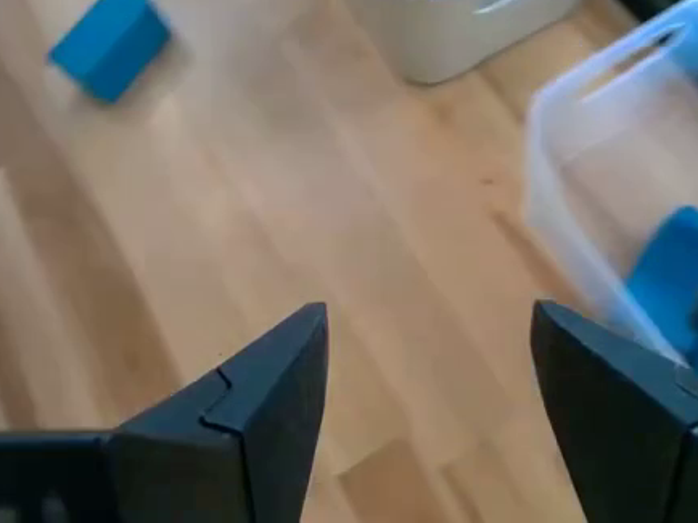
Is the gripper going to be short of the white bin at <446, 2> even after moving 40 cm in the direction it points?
Nope.

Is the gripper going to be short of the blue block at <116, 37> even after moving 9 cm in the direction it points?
Yep.

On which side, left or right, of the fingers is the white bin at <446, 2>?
For alignment with the white bin at <446, 2>, the direction of travel is right.

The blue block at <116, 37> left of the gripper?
Yep.

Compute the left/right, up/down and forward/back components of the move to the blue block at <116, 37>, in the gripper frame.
In the gripper's own frame, the offset from the fingertips to the blue block at <116, 37> is 16.3 cm left, 5.7 cm up and 21.7 cm forward.

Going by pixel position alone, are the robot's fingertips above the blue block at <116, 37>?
Nope.

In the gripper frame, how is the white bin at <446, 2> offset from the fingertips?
In the end effector's own frame, reaching the white bin at <446, 2> takes a move of 1.6 cm right, 7.1 cm up and 15.7 cm forward.

